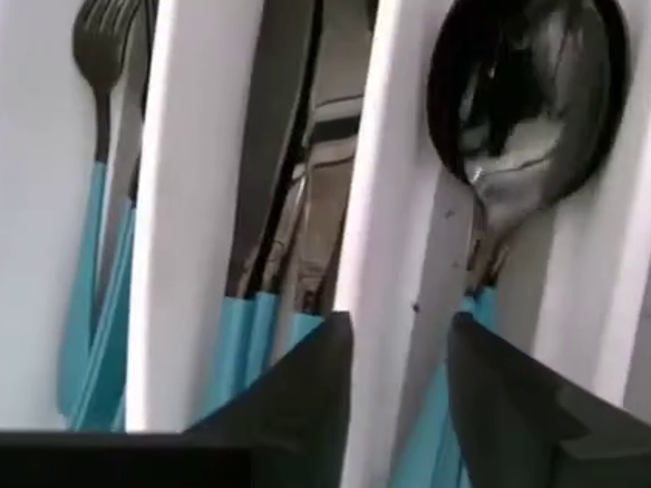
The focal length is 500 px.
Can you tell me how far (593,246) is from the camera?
123 millimetres

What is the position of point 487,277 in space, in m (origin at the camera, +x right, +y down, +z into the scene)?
(0.043, 0.009, 0.130)

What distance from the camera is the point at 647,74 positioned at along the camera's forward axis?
4.48 inches

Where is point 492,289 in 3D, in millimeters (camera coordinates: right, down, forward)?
(44, 12, 130)

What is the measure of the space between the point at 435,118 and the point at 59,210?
0.132 metres

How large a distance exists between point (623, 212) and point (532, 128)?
0.033 m

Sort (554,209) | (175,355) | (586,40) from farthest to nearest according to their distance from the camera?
(175,355), (554,209), (586,40)

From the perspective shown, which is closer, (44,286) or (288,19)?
(288,19)

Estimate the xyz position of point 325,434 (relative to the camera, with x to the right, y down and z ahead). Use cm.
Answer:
(0.0, 2.5, 6.7)

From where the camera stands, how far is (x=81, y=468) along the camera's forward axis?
3.6cm

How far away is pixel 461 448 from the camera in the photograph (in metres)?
0.092

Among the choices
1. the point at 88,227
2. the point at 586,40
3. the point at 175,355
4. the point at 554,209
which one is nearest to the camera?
the point at 586,40

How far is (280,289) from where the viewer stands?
15.5 centimetres

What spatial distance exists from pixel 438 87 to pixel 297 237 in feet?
0.200

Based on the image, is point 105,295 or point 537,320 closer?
point 537,320

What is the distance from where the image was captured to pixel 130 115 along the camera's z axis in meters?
0.171

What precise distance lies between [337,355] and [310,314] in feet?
0.224

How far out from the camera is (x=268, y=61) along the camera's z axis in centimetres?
14.9

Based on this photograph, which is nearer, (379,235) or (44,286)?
(379,235)

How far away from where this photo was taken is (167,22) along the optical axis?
0.136 meters

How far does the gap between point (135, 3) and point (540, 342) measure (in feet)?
0.535

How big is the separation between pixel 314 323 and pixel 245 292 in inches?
0.94

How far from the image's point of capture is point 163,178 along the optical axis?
5.54 inches
